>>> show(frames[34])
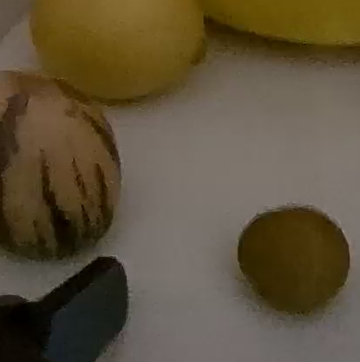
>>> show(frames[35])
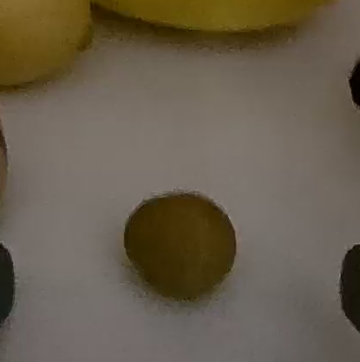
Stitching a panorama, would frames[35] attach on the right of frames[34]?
yes
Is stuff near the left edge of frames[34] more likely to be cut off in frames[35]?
yes
